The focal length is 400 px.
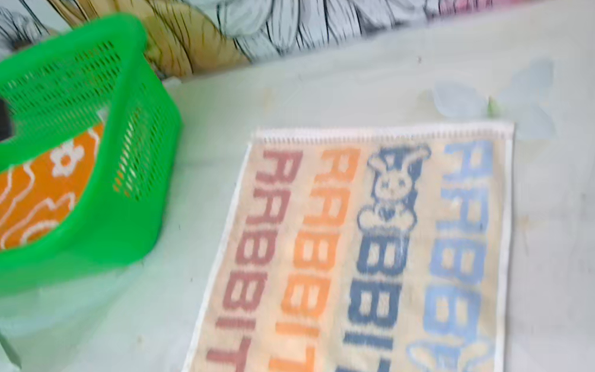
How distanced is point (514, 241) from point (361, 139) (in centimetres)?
17.2

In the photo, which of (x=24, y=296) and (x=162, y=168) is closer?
(x=162, y=168)

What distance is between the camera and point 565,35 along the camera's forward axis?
13.01 inches

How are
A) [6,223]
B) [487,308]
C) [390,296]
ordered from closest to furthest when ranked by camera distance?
[487,308], [390,296], [6,223]

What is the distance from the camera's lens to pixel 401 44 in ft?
1.391

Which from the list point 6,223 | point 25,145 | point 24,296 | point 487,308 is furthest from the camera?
point 25,145

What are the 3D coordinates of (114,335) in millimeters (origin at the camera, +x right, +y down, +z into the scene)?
(-171, 138, 413)

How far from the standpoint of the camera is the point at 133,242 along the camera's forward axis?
1.390 feet

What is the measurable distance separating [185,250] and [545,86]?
359mm

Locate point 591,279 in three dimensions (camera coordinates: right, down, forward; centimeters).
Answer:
(19.1, 5.4, 22.1)

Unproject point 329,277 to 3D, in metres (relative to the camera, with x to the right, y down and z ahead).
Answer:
(0.027, 0.071, 0.324)

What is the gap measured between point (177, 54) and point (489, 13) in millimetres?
393

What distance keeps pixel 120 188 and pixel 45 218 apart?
6.78 inches

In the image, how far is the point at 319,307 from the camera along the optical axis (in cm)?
31.4

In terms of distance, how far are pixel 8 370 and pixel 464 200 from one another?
0.478m

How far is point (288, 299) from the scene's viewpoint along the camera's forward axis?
0.333 metres

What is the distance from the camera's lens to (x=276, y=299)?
340 mm

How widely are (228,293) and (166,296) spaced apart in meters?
0.071

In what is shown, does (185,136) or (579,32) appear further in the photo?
(185,136)

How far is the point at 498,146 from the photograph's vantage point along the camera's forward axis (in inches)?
12.12

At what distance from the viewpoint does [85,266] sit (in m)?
0.436

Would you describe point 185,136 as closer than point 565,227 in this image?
No

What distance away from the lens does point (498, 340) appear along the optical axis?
23.1cm
